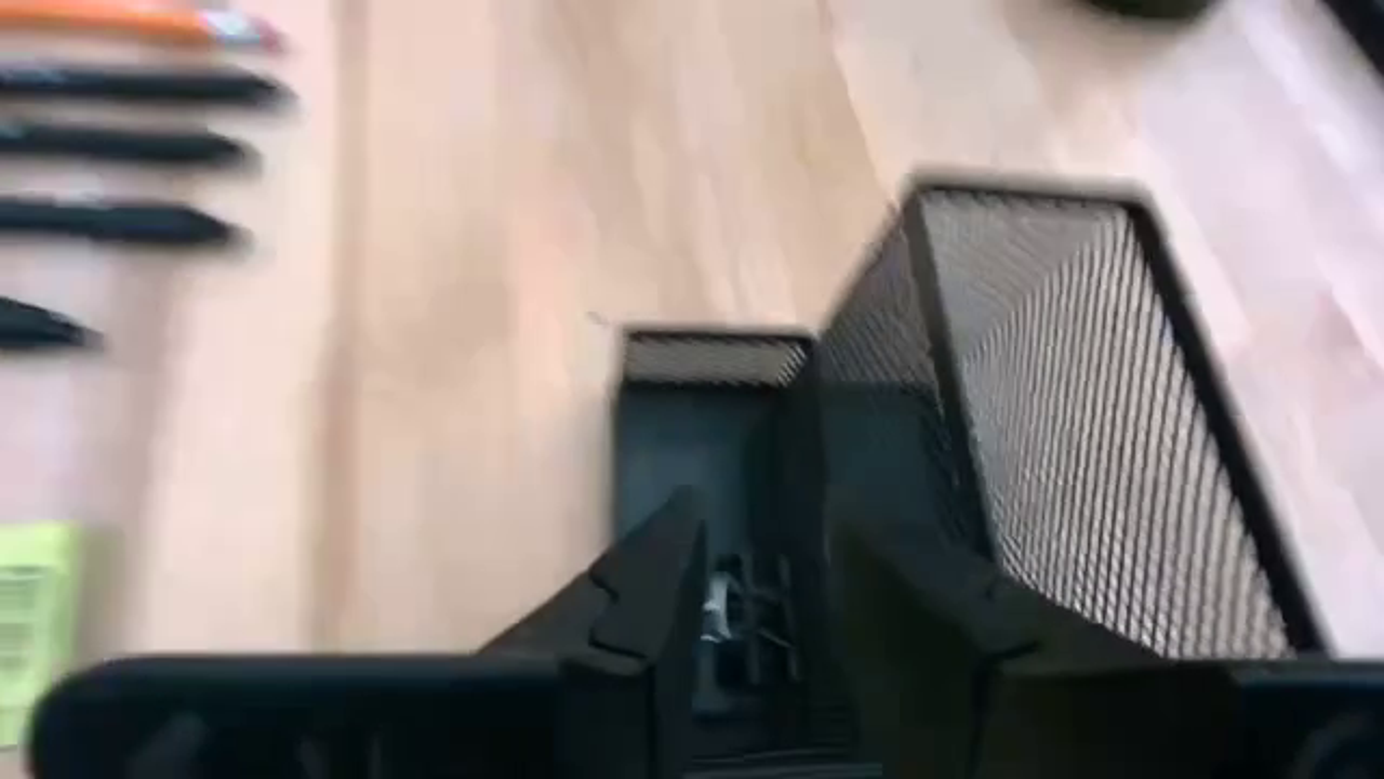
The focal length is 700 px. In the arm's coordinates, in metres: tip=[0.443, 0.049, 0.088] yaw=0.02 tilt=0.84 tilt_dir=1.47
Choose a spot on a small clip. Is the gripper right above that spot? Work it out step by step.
Small clip: at (738, 613)
Going straight down, the gripper lands at: (688, 612)
Gap right in the picture ≈ 0.013 m
Gap up in the picture ≈ -0.001 m
Picture right, in the arm's axes = (cos(yaw), sin(yaw)) = (cos(0.02), sin(0.02)) = (1.000, 0.020)
Picture up, in the arm's axes = (-sin(yaw), cos(yaw)) = (-0.020, 1.000)
Move = gap right × picture right + gap up × picture up = 0.013 × (1.000, 0.020) + (-0.001) × (-0.020, 1.000) = (0.013, -0.001) m
Target = tip + move = (0.443, 0.049) + (0.013, -0.001) = (0.456, 0.048) m
Length of the move = √(0.013² + (-0.001)²) = 0.013 m
Lined up (within 0.02 m)? 0.013 < 0.02, so yes
